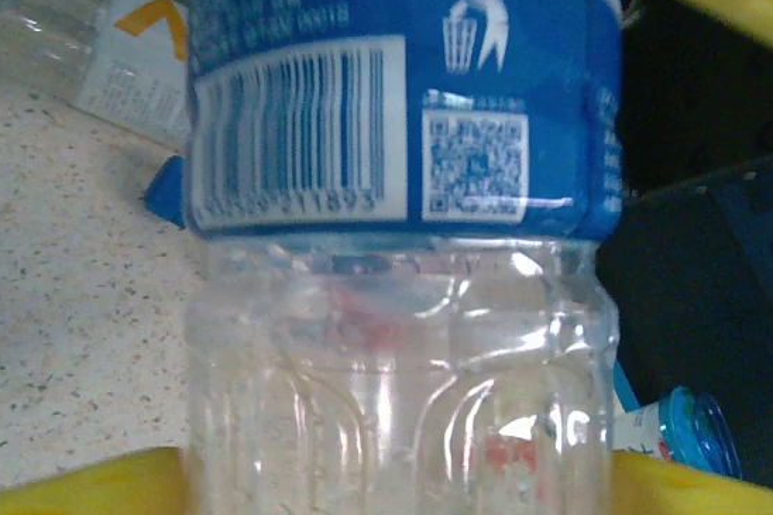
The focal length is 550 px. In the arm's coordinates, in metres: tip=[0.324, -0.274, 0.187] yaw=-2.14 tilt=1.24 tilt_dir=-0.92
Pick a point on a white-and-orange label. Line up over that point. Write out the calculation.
White-and-orange label: pixel (127, 68)
Spot straight below the gripper: (388, 480)
Offset right in the image ≈ -0.050 m
Offset up in the image ≈ 0.188 m
Image right, in the arm's axes = (cos(yaw), sin(yaw)) = (cos(-2.14), sin(-2.14)) = (-0.539, -0.842)
Image up, in the arm's axes = (-sin(yaw), cos(yaw)) = (0.842, -0.539)
Move = offset right × image right + offset up × image up = -0.050 × (-0.539, -0.842) + 0.188 × (0.842, -0.539) = (0.185, -0.059) m
Target = tip + move = (0.324, -0.274) + (0.185, -0.059) = (0.509, -0.333) m
Distance to move = √(0.185² + (-0.059)²) = 0.194 m
Already lined up (within 0.02 m)? 0.194 ≥ 0.02, so no
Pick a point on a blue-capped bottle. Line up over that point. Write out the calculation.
Blue-capped bottle: pixel (677, 435)
Spot straight below the gripper: (388, 480)
Offset right in the image ≈ 0.377 m
Offset up in the image ≈ 0.121 m
Image right, in the arm's axes = (cos(yaw), sin(yaw)) = (cos(-2.14), sin(-2.14)) = (-0.539, -0.842)
Image up, in the arm's axes = (-sin(yaw), cos(yaw)) = (0.842, -0.539)
Move = offset right × image right + offset up × image up = 0.377 × (-0.539, -0.842) + 0.121 × (0.842, -0.539) = (-0.101, -0.383) m
Target = tip + move = (0.324, -0.274) + (-0.101, -0.383) = (0.223, -0.657) m
Distance to move = √((-0.101)² + (-0.383)²) = 0.396 m
Already lined up (within 0.02 m)? 0.396 ≥ 0.02, so no
